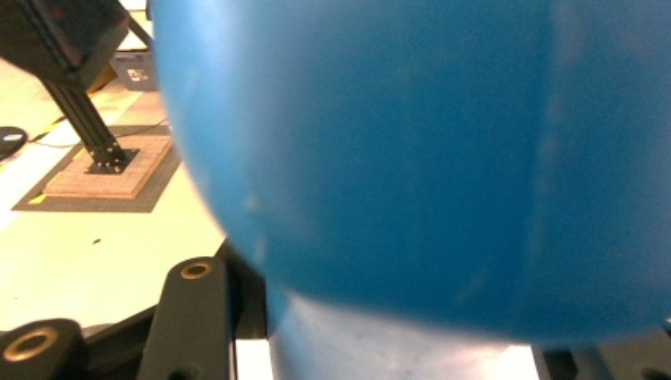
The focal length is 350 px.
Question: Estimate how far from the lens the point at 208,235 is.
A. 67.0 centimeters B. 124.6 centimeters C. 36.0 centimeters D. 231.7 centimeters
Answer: B

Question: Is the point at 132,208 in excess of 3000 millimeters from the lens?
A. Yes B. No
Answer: B

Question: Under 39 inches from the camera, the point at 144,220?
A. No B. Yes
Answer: A

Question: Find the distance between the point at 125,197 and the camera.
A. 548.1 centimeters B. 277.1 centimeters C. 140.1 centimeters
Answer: C

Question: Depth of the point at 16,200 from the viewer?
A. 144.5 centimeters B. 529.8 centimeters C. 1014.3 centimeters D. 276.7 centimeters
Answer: A

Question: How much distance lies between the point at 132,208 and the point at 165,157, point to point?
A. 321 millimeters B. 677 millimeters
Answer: A

